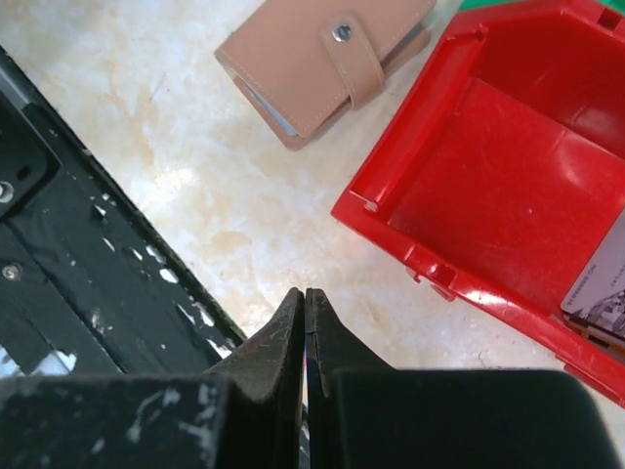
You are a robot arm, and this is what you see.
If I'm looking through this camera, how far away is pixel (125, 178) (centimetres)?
Around 26.2 centimetres.
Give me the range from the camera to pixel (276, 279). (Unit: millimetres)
I'd say 247 millimetres.
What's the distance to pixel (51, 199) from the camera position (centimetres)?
I'd estimate 26.6 centimetres.
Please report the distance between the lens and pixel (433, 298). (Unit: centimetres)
About 23.5 centimetres.
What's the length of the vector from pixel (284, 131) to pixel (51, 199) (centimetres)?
About 15.4 centimetres.
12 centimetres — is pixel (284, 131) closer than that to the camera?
No.
